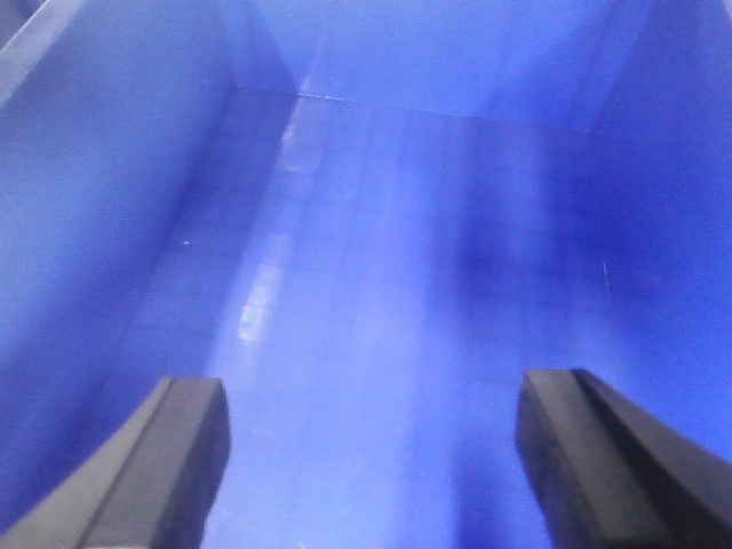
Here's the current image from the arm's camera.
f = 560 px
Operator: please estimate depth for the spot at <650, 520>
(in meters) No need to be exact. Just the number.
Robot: 0.07
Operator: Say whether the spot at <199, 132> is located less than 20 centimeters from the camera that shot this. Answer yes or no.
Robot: No.
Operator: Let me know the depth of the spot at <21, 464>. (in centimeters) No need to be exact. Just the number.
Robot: 27
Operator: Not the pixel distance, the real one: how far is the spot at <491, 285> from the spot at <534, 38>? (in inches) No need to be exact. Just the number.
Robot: 7
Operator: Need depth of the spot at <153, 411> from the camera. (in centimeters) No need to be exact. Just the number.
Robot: 10
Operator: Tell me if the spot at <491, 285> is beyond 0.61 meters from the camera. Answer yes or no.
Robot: No.
